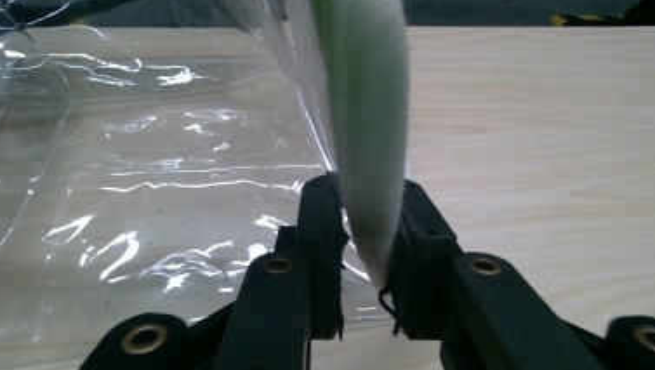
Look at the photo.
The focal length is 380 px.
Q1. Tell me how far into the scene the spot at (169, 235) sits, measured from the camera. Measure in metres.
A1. 0.202 metres

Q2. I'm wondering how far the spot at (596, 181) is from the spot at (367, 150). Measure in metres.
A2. 0.244 metres

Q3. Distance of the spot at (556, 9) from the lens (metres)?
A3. 1.468 metres

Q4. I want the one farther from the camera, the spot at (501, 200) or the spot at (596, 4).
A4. the spot at (596, 4)

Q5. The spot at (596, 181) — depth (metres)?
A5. 0.245 metres

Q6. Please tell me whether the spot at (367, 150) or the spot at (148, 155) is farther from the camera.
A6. the spot at (148, 155)

